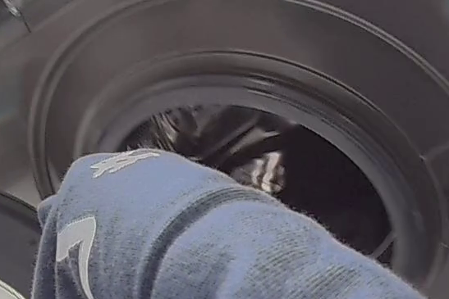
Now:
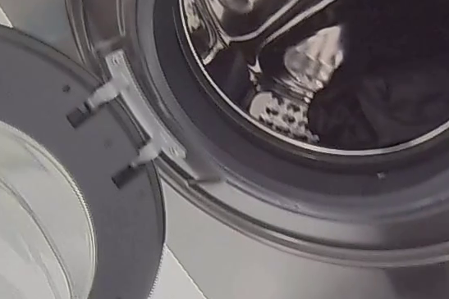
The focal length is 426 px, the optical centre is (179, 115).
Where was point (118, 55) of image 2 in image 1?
hidden
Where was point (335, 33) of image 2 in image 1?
[274, 159]
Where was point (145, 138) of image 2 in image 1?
hidden
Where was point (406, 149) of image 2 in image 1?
hidden
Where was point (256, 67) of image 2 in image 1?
hidden
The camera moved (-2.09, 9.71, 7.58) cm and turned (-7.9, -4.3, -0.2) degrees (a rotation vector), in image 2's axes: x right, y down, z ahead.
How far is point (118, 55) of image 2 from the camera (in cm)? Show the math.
Match in image 1: hidden, so can't triangulate
Estimated depth ≈ 40.9 cm
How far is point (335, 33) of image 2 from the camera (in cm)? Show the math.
Match in image 1: (274, 159)
Lens distortion: too large to triangulate
Estimated depth ≈ 58.5 cm
